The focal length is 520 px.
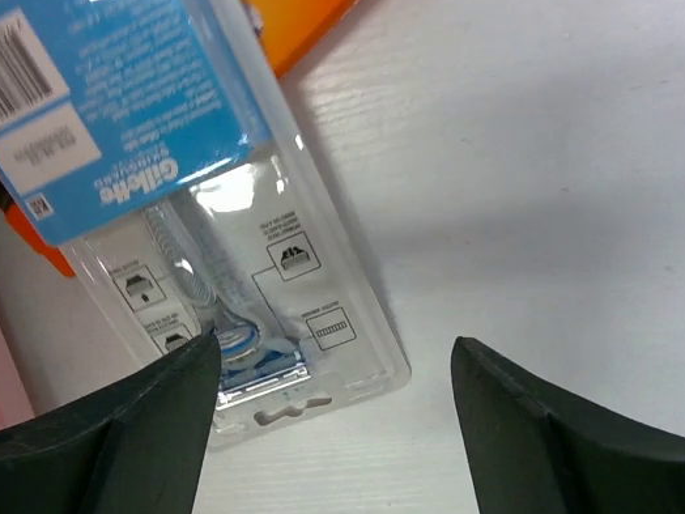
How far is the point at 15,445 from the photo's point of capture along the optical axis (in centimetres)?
6.9

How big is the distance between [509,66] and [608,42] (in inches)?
1.31

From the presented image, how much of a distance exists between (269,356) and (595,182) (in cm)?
14.0

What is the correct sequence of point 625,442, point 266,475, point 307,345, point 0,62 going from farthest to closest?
point 266,475, point 307,345, point 0,62, point 625,442

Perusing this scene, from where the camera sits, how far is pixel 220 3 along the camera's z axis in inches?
6.26

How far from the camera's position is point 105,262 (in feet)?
0.644

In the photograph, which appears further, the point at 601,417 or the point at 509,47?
the point at 509,47

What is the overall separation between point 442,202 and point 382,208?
23 millimetres

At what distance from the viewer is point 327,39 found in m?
0.190

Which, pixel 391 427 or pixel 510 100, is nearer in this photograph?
pixel 510 100

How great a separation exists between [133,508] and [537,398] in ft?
0.240

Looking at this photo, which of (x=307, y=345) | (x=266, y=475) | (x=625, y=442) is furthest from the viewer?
(x=266, y=475)

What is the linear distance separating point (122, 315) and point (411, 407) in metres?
0.127

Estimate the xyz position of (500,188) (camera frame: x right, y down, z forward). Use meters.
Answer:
(0.059, -0.025, 0.194)

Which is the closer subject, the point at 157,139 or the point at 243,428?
the point at 157,139

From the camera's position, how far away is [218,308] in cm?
19.4

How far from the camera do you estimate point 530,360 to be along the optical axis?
208mm

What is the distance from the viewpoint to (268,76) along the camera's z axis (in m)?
0.168

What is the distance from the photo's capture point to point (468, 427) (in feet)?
0.398

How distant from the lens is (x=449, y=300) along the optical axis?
0.678 feet

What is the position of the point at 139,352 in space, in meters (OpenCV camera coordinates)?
(-0.086, 0.041, 0.216)

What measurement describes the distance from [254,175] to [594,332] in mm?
144

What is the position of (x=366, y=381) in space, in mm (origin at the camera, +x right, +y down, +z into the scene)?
(10, 53, 218)
